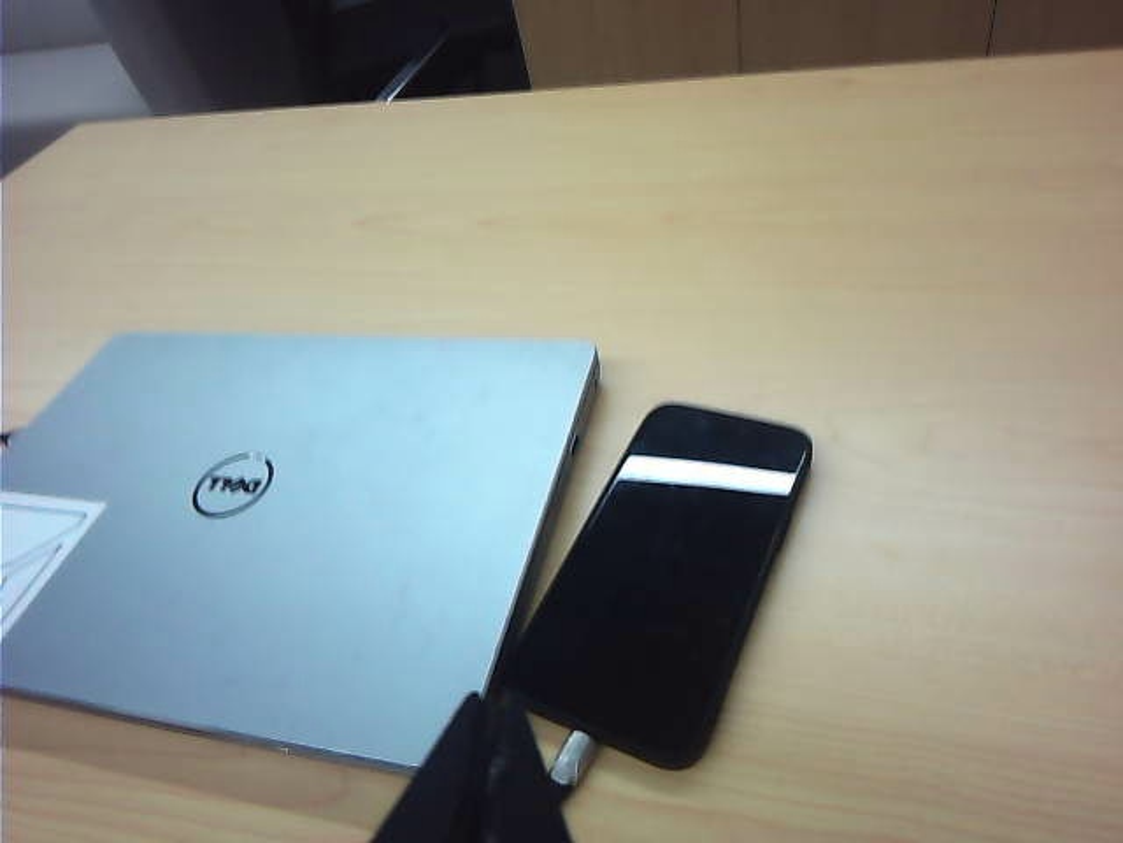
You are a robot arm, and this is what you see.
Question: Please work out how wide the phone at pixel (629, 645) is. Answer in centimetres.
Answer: 7.9 cm

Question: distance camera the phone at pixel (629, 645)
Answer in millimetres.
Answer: 303 mm

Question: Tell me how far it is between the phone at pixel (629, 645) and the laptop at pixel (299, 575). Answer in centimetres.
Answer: 14.7 cm

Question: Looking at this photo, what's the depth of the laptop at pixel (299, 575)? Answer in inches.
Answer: 13.6 in

